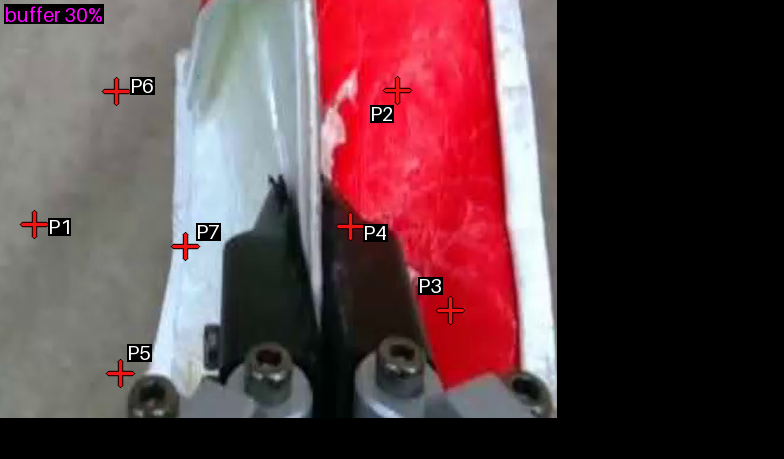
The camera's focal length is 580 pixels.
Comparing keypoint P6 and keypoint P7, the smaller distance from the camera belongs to keypoint P7.
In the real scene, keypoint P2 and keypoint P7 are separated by 71 mm, point to point.
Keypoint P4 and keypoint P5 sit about 102 mm from each other.
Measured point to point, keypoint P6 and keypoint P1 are 45 mm apart.
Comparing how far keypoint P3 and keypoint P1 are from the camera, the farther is keypoint P1.
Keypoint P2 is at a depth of 152 mm.
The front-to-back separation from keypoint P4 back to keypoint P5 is 66 mm.
